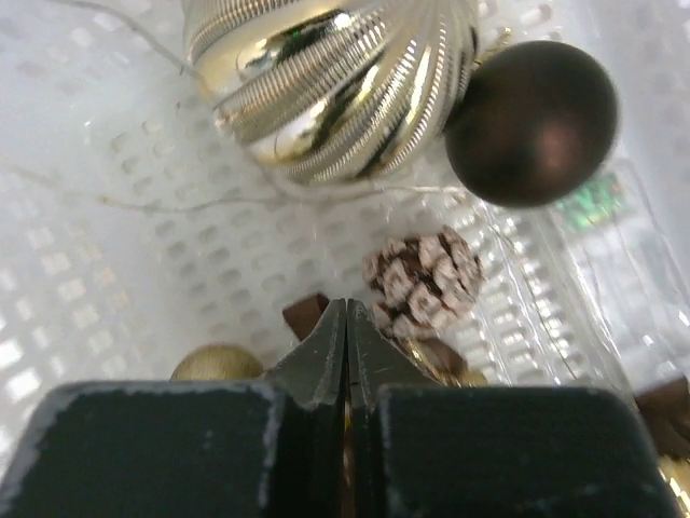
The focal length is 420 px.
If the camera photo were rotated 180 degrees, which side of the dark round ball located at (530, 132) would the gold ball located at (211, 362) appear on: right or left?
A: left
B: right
B
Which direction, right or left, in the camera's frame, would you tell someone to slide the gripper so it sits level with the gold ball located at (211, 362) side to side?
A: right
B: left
B
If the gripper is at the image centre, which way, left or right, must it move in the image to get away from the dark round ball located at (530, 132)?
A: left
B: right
A
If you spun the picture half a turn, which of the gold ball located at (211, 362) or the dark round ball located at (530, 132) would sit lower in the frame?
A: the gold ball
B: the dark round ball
B
